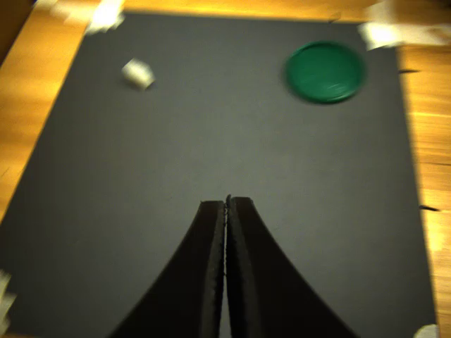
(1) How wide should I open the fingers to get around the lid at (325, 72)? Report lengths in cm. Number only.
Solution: 8.6
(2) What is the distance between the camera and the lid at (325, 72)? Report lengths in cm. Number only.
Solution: 46.6
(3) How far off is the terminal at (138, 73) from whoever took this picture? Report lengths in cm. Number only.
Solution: 48.2
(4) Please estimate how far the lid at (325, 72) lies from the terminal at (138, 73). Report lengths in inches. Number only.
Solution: 8.2
